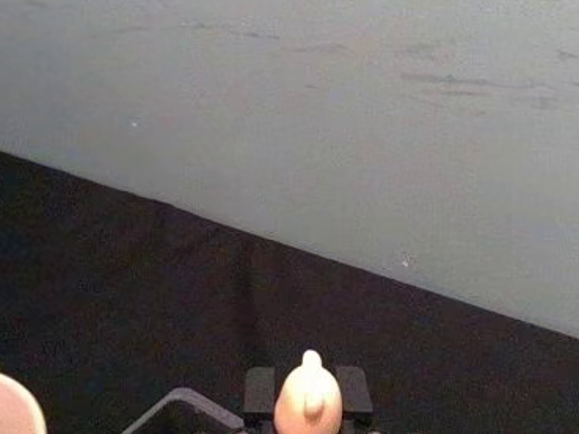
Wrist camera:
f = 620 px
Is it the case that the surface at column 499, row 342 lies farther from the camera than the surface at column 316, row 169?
No.
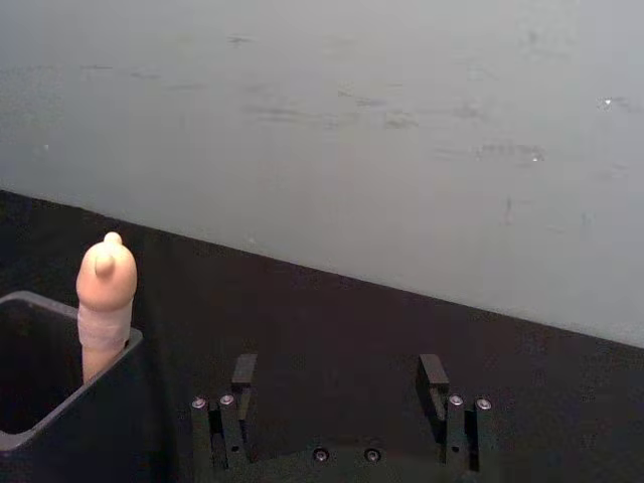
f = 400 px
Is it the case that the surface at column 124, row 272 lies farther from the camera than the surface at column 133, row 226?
No.
